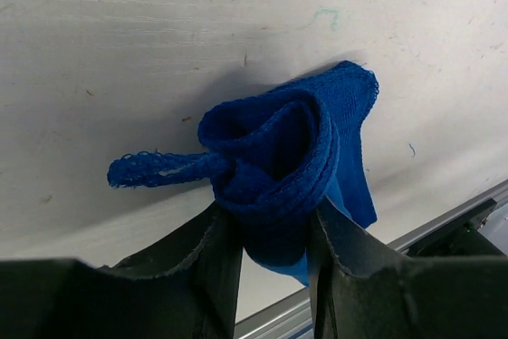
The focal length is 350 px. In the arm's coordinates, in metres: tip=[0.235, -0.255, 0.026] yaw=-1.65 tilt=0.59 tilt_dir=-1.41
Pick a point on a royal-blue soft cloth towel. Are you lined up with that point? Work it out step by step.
Royal-blue soft cloth towel: pixel (284, 147)
Going straight down, the gripper lands at: (256, 158)
Offset right in the picture ≈ 0.002 m
Offset up in the picture ≈ 0.024 m
Picture right, in the arm's axes = (cos(yaw), sin(yaw)) = (cos(-1.65), sin(-1.65)) = (-0.079, -0.997)
Picture up, in the arm's axes = (-sin(yaw), cos(yaw)) = (0.997, -0.079)
Move = offset right × picture right + offset up × picture up = 0.002 × (-0.079, -0.997) + 0.024 × (0.997, -0.079) = (0.024, -0.004) m
Target = tip + move = (0.235, -0.255) + (0.024, -0.004) = (0.259, -0.259) m
Length of the move = √(0.024² + (-0.004)²) = 0.024 m
Lined up (within 0.02 m)? 0.024 ≥ 0.02, so no
